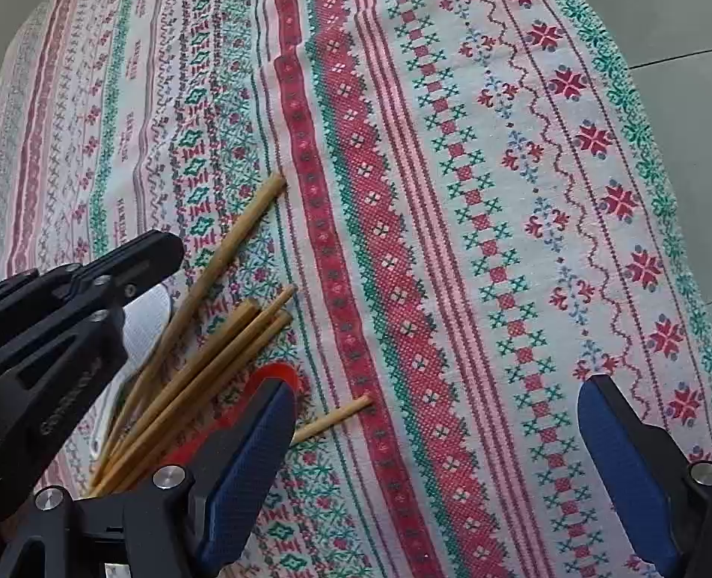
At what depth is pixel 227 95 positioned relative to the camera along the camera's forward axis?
236 millimetres

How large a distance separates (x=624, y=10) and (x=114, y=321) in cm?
64.4

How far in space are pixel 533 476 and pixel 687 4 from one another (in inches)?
25.17

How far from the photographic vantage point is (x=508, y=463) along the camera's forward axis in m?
0.170

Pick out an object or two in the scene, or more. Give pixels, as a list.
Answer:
- red utensil [277,370]

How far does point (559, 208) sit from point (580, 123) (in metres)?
0.039

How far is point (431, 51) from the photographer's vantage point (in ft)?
0.641

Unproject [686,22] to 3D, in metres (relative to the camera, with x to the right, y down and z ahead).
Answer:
(0.418, -0.354, 0.412)

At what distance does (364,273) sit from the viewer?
0.200m

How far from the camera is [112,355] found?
133 mm

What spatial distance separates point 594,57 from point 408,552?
0.786 feet

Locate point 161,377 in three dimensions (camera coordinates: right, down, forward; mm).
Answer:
(-111, 50, 242)

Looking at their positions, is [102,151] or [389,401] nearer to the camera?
[389,401]

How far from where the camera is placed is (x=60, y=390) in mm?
112

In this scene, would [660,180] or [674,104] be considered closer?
[660,180]

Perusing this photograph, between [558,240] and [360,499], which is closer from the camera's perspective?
[558,240]

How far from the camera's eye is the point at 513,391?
172 mm

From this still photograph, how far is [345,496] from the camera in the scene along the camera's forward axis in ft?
0.643
